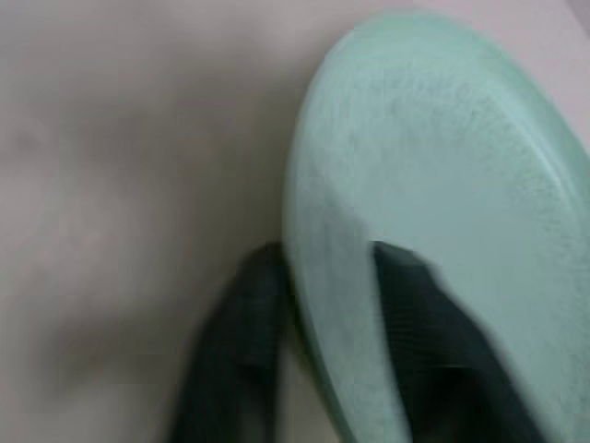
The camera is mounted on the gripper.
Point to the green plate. x=442, y=166
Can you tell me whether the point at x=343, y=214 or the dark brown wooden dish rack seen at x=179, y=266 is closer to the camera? No dark brown wooden dish rack in view.
